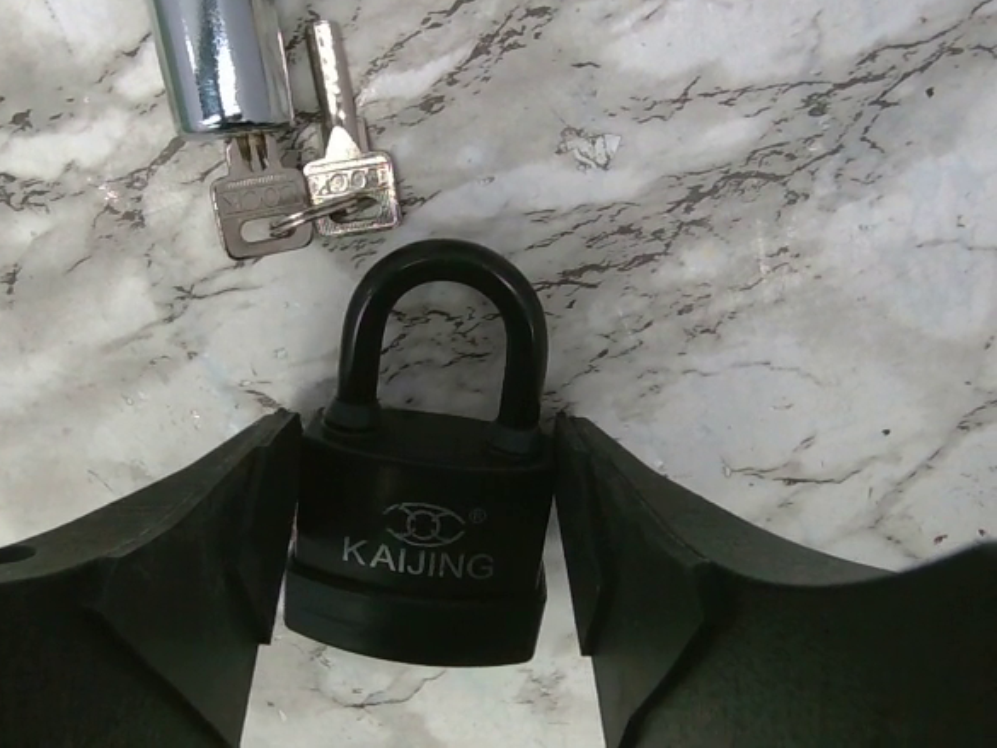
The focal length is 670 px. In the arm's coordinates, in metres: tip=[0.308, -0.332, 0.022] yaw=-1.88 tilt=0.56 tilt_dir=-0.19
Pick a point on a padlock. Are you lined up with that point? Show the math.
Padlock: at (414, 564)
Spot straight below the gripper: (427, 431)
Gap right in the image ≈ 0.000 m
Gap up in the image ≈ -0.018 m
Image right, in the arm's axes = (cos(yaw), sin(yaw)) = (cos(-1.88), sin(-1.88)) = (-0.304, -0.953)
Image up, in the arm's axes = (-sin(yaw), cos(yaw)) = (0.953, -0.304)
Move = gap right × image right + gap up × image up = 0.000 × (-0.304, -0.953) + (-0.018) × (0.953, -0.304) = (-0.017, 0.005) m
New position = tip + move = (0.308, -0.332) + (-0.017, 0.005) = (0.291, -0.327) m
Length of the move = √((-0.017)² + 0.005²) = 0.018 m
Lined up (within 0.02 m)? 0.018 < 0.02, so yes
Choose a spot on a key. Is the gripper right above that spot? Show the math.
Key: at (351, 178)
Spot straight below the gripper: (427, 431)
Gap right in the image ≈ -0.014 m
Gap up in the image ≈ 0.055 m
Image right, in the arm's axes = (cos(yaw), sin(yaw)) = (cos(-1.88), sin(-1.88)) = (-0.304, -0.953)
Image up, in the arm's axes = (-sin(yaw), cos(yaw)) = (0.953, -0.304)
Move = gap right × image right + gap up × image up = -0.014 × (-0.304, -0.953) + 0.055 × (0.953, -0.304) = (0.057, -0.003) m
New position = tip + move = (0.308, -0.332) + (0.057, -0.003) = (0.365, -0.335) m
Length of the move = √(0.057² + (-0.003)²) = 0.057 m
Lined up (within 0.02 m)? 0.057 ≥ 0.02, so no
